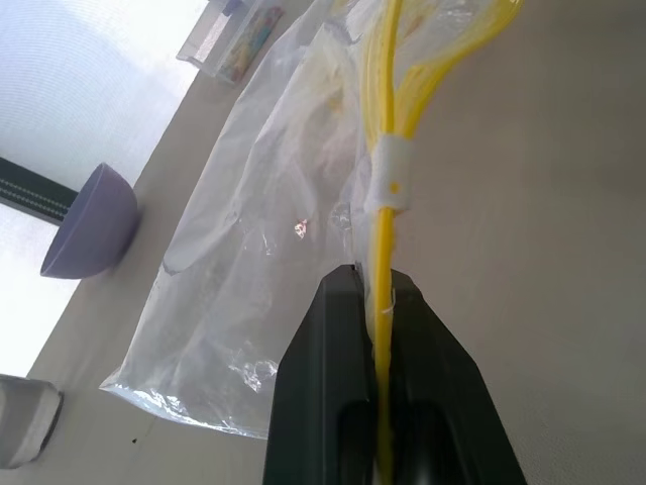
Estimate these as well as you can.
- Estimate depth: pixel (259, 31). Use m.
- 0.382 m
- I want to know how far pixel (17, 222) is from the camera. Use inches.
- 25.7 in
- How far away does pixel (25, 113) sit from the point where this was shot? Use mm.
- 660 mm
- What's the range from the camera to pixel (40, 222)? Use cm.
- 67.8 cm
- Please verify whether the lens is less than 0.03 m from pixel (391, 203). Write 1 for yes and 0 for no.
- 0
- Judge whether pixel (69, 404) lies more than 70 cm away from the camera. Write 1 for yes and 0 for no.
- 0
